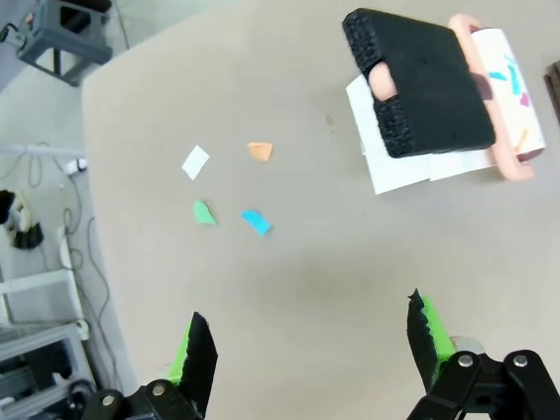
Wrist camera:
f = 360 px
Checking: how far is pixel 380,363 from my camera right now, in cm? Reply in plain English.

The range from the camera to pixel 380,363 is 31.1 centimetres.

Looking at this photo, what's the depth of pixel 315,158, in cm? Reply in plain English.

From where the picture was taken, pixel 315,158 is about 32.7 centimetres away.

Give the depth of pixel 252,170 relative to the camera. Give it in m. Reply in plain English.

From the lens, pixel 252,170 is about 0.348 metres away.

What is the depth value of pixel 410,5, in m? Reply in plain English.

From where the picture was taken, pixel 410,5 is about 0.292 metres away.

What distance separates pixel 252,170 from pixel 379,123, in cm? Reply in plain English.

Measured in 3D, the distance from pixel 252,170 to pixel 379,123 is 19.6 centimetres.

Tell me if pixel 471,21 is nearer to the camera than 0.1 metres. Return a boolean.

false

